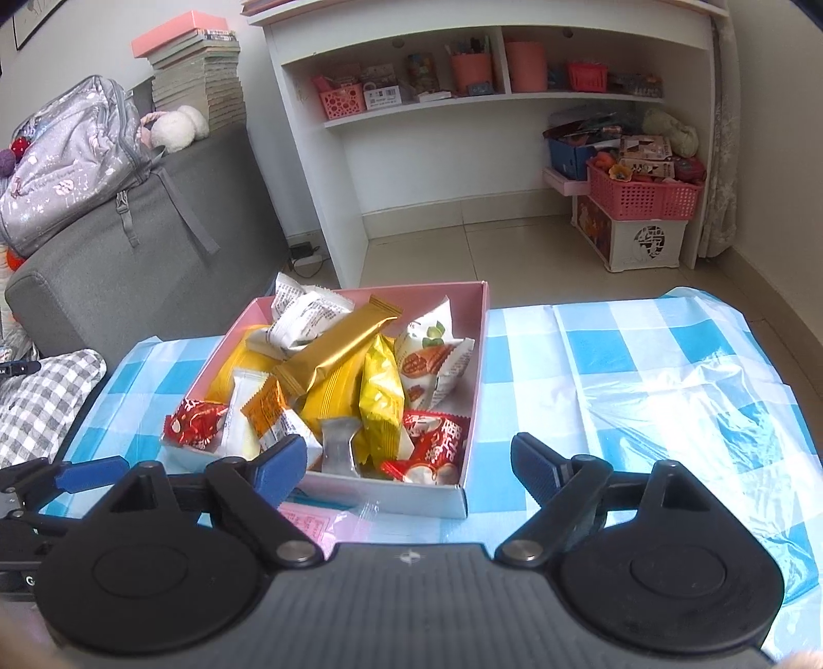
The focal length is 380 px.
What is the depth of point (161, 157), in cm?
56.3
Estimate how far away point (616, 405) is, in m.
0.26
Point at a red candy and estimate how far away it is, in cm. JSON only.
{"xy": [195, 423], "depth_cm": 26.3}
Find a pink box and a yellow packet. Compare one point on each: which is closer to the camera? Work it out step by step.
Pink box: at (469, 298), depth ≈ 34.0 cm
Yellow packet: at (381, 395), depth ≈ 23.9 cm
Depths: 23.9 < 34.0
Answer: yellow packet
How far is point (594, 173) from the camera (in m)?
0.85
